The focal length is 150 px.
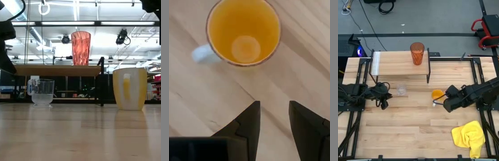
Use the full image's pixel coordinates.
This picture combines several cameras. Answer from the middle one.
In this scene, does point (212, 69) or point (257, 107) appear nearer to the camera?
point (257, 107)

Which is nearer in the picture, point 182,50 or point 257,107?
point 257,107

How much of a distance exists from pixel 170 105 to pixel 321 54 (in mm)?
293

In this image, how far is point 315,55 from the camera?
27.4cm

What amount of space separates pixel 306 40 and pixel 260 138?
0.206 meters

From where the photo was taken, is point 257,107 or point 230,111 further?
point 230,111

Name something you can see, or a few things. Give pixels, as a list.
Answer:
- orange mug [244, 31]

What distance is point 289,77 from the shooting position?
0.272 meters

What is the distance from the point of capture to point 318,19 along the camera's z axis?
0.278 metres

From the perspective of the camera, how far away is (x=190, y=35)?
0.892 ft

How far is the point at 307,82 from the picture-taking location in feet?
0.892

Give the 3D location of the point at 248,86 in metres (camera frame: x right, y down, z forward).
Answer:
(-0.001, 0.012, 0.269)

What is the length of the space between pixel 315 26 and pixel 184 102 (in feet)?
0.929

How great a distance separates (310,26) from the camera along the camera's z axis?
27.7 centimetres

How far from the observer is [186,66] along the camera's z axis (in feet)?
0.883

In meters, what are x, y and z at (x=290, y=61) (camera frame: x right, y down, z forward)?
(0.079, -0.036, 0.273)

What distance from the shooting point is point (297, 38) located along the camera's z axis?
0.275m

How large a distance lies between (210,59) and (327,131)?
0.241 metres
